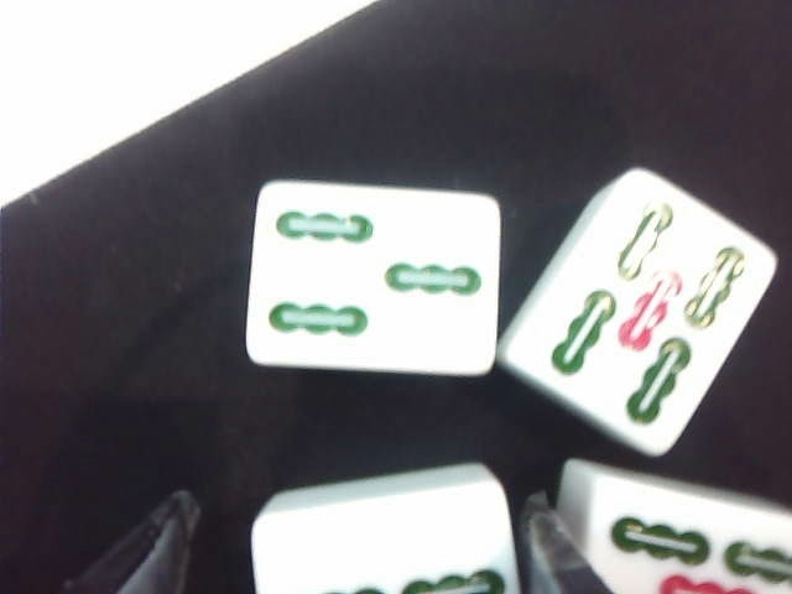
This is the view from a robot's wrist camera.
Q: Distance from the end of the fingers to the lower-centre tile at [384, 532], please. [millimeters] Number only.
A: 6
